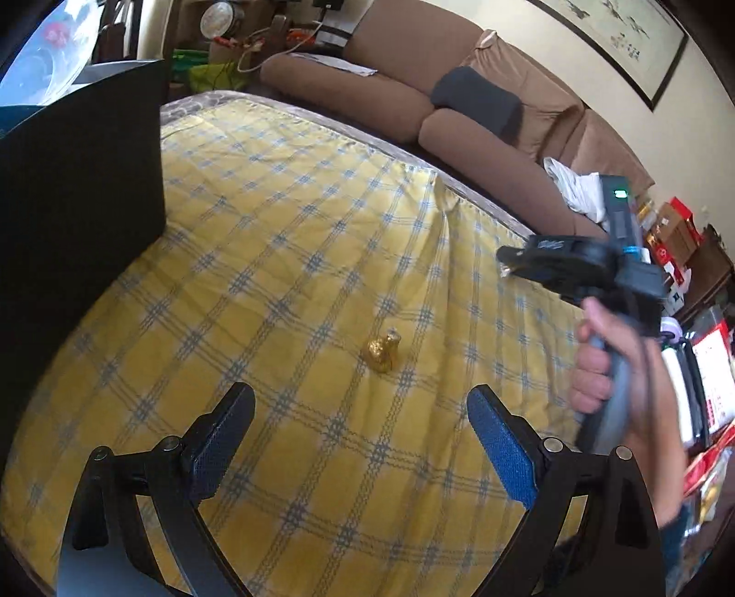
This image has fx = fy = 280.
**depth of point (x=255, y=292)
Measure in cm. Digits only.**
16.0

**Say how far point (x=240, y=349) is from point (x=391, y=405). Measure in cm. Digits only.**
8.7

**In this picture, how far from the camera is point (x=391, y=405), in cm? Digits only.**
15.0

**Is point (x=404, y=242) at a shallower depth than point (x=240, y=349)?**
No

